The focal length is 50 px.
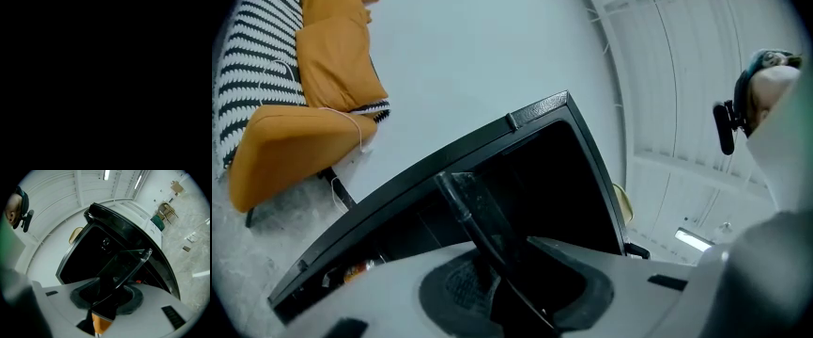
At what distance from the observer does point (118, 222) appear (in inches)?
4.39

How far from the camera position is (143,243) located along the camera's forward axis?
11.9 cm

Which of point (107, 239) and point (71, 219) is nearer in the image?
point (107, 239)

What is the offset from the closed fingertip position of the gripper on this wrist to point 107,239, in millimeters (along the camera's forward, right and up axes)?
(85, 11, 111)

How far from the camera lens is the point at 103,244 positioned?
0.669ft

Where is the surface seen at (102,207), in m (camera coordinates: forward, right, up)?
(0.107, -0.012, 0.127)

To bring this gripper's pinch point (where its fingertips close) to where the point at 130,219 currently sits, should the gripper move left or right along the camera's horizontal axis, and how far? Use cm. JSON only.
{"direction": "right", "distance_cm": 106.0}

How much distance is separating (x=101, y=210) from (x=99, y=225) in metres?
0.058

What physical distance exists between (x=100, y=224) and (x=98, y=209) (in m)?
0.056

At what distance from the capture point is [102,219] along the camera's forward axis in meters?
0.132

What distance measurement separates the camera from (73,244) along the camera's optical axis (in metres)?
0.175

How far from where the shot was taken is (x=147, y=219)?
41.04 inches

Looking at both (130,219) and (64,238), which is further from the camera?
(130,219)

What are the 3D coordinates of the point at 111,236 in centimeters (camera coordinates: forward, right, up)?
(16.3, 1.5, 5.8)

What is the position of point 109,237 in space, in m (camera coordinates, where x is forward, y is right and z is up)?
(0.179, 0.010, 0.062)

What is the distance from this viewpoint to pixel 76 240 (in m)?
0.174

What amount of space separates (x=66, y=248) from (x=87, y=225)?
1130 mm

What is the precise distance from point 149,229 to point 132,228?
127.7 cm

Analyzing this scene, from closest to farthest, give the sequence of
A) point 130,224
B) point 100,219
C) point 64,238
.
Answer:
point 130,224 < point 100,219 < point 64,238

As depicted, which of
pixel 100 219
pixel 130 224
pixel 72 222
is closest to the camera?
pixel 130 224

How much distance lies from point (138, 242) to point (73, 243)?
22.6cm

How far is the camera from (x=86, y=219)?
0.161 metres

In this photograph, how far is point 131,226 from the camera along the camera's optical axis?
0.099 metres

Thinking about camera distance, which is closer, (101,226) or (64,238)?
(101,226)

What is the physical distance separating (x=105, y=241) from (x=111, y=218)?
9.5cm

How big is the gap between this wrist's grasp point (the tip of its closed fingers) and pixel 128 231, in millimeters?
126
